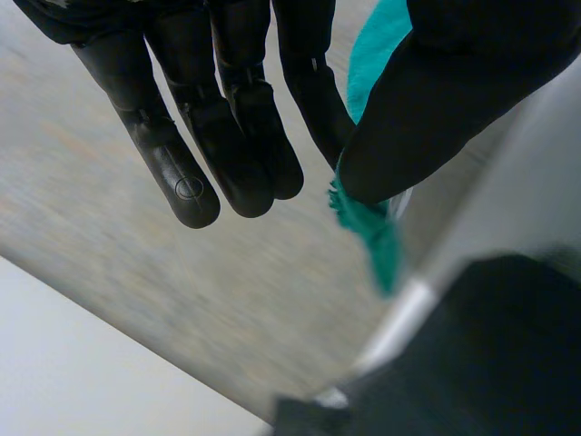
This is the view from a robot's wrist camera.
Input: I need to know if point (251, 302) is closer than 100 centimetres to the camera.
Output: Yes.
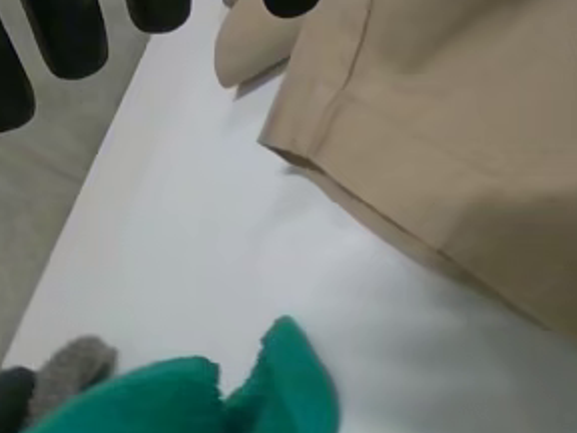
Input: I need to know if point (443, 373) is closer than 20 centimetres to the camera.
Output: No.
